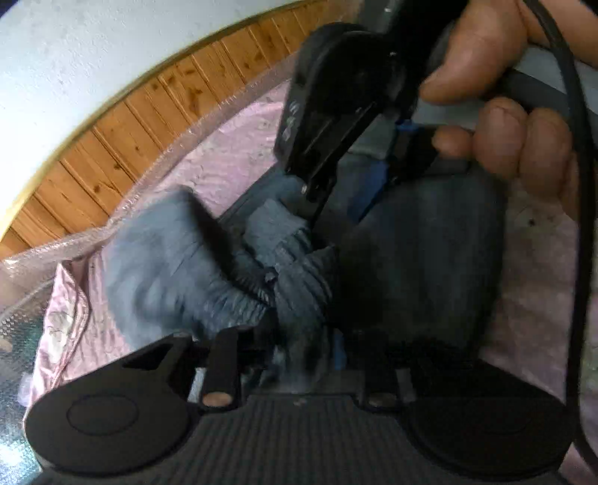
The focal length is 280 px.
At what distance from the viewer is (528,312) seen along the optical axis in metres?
0.14

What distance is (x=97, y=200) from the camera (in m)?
0.45

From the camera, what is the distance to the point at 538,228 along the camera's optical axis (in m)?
0.17

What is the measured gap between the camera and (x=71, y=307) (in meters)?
0.35

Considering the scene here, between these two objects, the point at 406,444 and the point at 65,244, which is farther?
the point at 65,244

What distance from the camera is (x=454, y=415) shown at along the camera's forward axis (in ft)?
0.17

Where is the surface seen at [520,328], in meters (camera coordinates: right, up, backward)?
(0.143, -0.044, -0.138)

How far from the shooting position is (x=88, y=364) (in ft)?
0.92

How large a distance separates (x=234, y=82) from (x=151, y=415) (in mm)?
692

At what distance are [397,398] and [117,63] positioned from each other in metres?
0.66

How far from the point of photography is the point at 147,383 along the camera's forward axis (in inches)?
2.44

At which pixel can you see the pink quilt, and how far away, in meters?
(232, 157), 0.447 meters

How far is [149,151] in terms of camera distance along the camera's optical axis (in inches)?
19.32

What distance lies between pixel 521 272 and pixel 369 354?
15.9 cm

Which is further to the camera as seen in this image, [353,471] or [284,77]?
[284,77]

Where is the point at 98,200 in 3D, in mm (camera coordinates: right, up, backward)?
(-420, 126, -452)

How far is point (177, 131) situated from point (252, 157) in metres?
0.25
